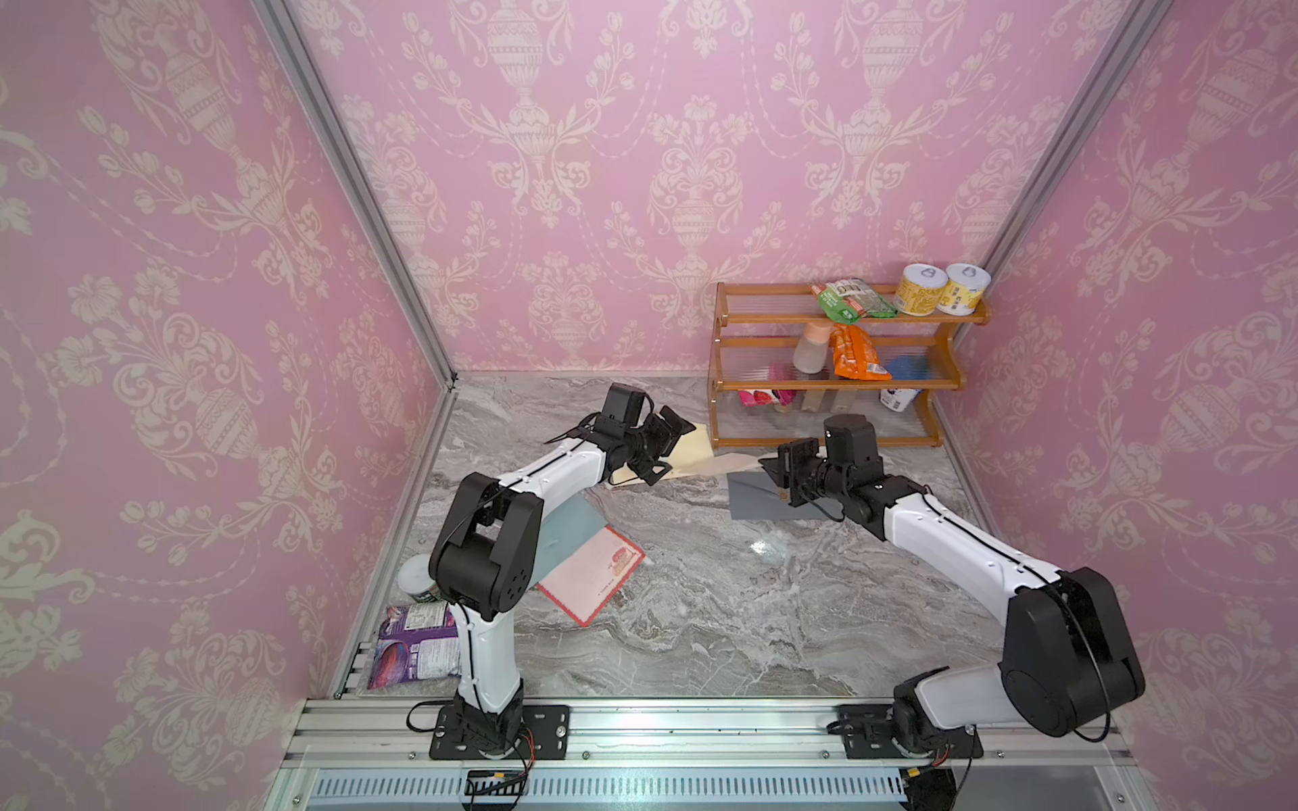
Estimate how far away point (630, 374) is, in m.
1.25
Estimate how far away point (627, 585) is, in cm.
90.1
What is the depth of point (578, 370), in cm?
125.9
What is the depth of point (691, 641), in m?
0.84
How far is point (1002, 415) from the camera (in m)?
1.01
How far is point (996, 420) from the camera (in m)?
1.03
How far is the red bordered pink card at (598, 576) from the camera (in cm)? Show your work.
Physical size ≈ 11.1 cm
Edges: (575, 557), (620, 595)
Size in the image = √((620 - 575)² + (595 - 557)²) = 59 px
Focal length ≈ 500 px
Depth = focal length · physical size / size in the image = 500 · 11.1 / 59 = 94.1 cm
